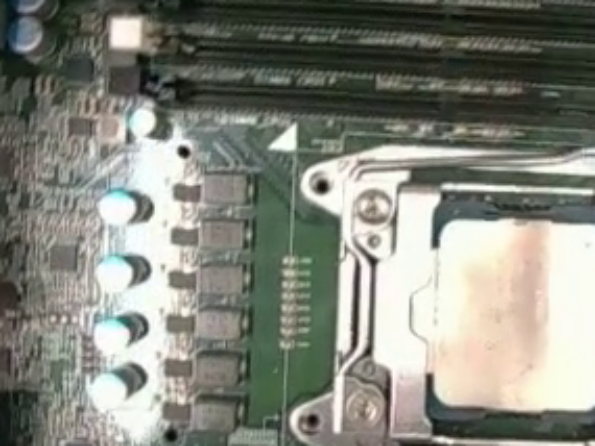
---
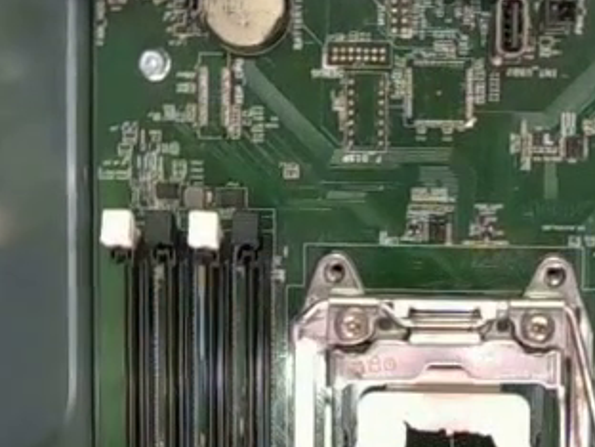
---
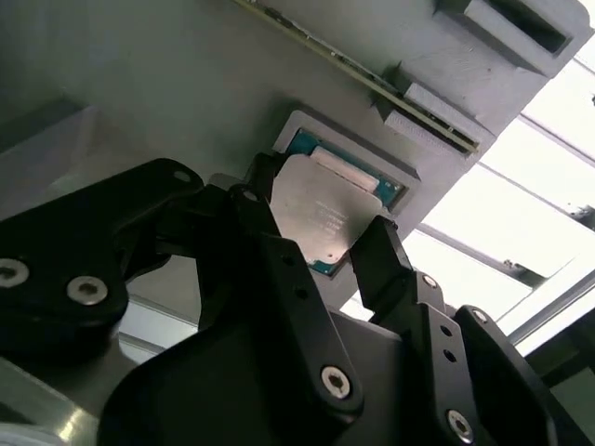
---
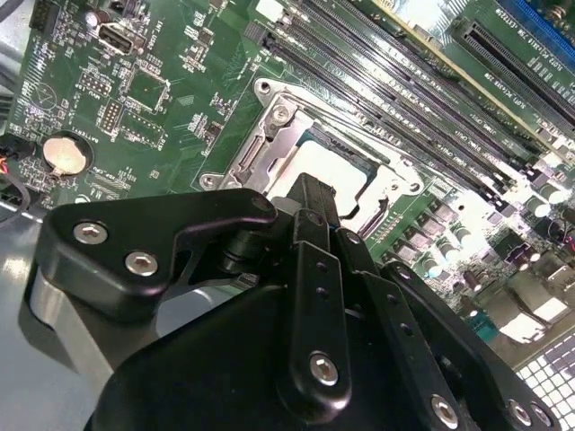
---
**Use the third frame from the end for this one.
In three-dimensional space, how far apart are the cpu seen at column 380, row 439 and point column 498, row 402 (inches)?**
1.2

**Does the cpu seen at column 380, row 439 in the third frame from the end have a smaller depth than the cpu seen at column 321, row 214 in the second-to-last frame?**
No

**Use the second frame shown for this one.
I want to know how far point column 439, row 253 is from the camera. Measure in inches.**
7.6

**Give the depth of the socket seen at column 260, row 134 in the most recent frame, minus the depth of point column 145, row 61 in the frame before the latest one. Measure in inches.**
1.4

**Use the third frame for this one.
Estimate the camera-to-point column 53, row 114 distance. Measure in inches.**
5.2

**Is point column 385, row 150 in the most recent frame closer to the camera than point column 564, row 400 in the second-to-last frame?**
Yes

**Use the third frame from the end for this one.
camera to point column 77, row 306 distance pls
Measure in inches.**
8.0

